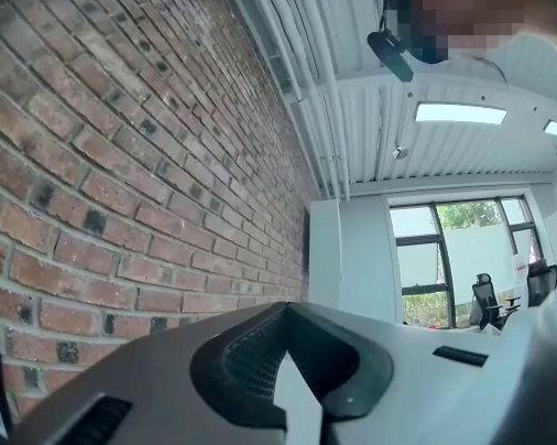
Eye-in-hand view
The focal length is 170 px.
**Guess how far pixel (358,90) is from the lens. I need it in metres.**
1.31

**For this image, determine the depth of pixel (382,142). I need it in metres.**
1.85

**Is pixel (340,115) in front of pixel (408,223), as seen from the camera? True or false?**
true

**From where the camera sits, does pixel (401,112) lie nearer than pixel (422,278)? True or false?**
true

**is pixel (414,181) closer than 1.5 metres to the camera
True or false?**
false

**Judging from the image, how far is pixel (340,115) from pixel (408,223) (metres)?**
2.51

